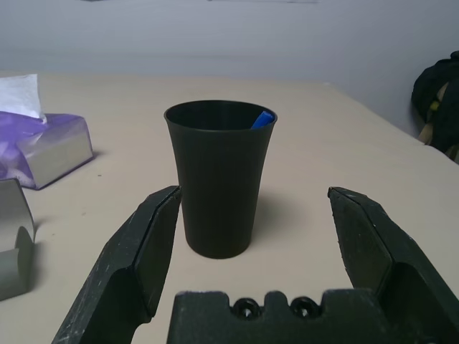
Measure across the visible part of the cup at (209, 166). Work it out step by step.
Actual size ≈ 13.0 cm
Edge pixels: (192, 248), (224, 100)
Size in pixels = √((224 - 192)² + (248 - 100)²) = 151 px
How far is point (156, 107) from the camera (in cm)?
66.0
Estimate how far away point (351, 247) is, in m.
0.10
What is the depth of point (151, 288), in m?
0.09
